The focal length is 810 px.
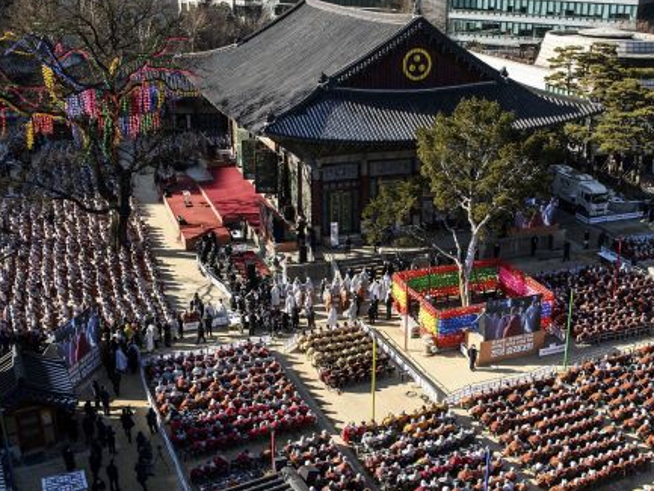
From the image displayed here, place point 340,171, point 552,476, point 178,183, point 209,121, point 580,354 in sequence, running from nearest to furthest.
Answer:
point 552,476 → point 580,354 → point 340,171 → point 178,183 → point 209,121

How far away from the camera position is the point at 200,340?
36.7 metres

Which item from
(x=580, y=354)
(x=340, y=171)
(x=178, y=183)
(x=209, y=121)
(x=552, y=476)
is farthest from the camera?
(x=209, y=121)

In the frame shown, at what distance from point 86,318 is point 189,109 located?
41693 millimetres

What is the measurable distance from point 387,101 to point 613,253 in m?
15.9

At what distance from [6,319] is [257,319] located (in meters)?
10.7

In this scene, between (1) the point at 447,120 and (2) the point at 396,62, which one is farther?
(2) the point at 396,62

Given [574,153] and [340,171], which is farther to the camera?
[574,153]

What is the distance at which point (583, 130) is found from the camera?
58.7m

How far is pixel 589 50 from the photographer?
6607cm

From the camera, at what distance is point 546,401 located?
1214 inches

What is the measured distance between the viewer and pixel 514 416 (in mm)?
30223

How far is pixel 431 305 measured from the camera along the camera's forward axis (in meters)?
36.7

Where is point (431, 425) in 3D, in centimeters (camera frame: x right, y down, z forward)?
(380, 656, 2933)

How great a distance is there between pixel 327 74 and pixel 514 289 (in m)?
17.7

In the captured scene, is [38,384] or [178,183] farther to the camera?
[178,183]

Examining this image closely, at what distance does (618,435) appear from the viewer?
28727mm

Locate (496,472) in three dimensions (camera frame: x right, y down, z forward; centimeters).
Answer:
(568, 762, 2682)

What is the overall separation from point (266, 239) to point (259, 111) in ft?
25.5

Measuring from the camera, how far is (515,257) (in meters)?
47.4

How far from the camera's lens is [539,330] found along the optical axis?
35.9 metres

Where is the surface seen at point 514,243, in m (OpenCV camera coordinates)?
(11.09, -0.09, 47.39)

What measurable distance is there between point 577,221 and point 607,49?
59.0 ft
